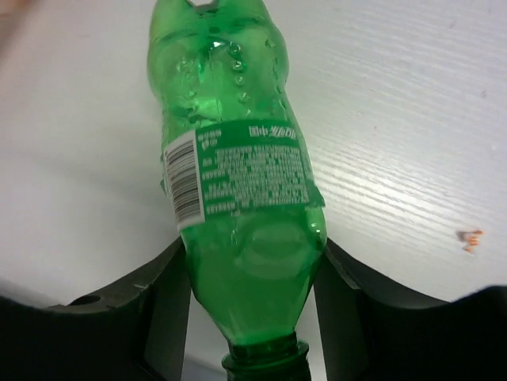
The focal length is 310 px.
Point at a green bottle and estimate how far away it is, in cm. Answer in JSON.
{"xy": [243, 194], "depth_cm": 9.7}
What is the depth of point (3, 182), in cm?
20.0
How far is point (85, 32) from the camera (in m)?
0.196
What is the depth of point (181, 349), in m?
0.114
